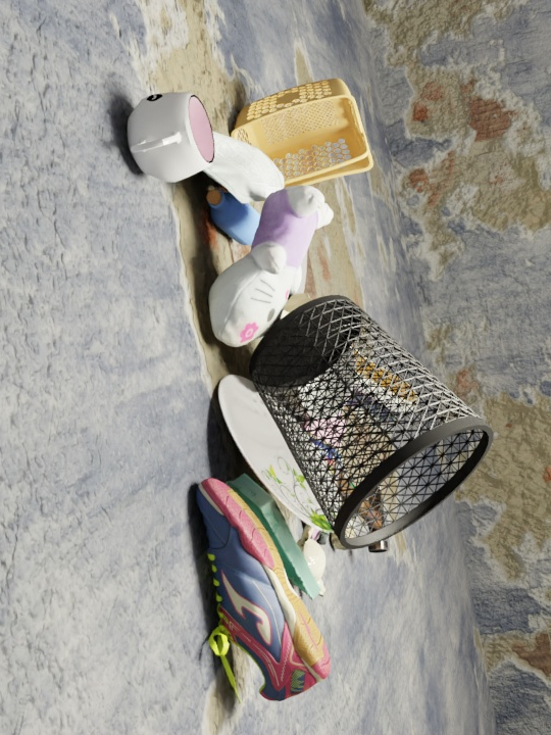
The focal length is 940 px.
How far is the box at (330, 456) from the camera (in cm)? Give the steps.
Edges: (343, 418), (333, 538)
Actual span across the view ≈ 18.4 cm
Apparent span = √((343 − 333)² + (538 − 418)²) = 120 px
Depth = focal length × actual span ÷ apparent span = 940 × 18.4 ÷ 120 = 144.1 cm
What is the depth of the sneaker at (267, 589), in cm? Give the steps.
Edges: (197, 484), (304, 691)
Actual span across the view ≈ 24.2 cm
Apparent span = √((304 − 197)² + (691 − 484)²) = 233 px
Depth = focal length × actual span ÷ apparent span = 940 × 24.2 ÷ 233 = 97.6 cm
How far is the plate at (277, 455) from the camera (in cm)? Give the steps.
Edges: (228, 375), (312, 526)
Actual span across the view ≈ 21.0 cm
Apparent span = √((312 − 228)² + (526 − 375)²) = 173 px
Depth = focal length × actual span ÷ apparent span = 940 × 21.0 ÷ 173 = 114.1 cm
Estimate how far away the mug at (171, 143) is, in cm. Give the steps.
Edges: (171, 92), (171, 183)
Actual span across the view ≈ 9.3 cm
Apparent span = 183 − 92 = 91 px
Depth = focal length × actual span ÷ apparent span = 940 × 9.3 ÷ 91 = 96.1 cm
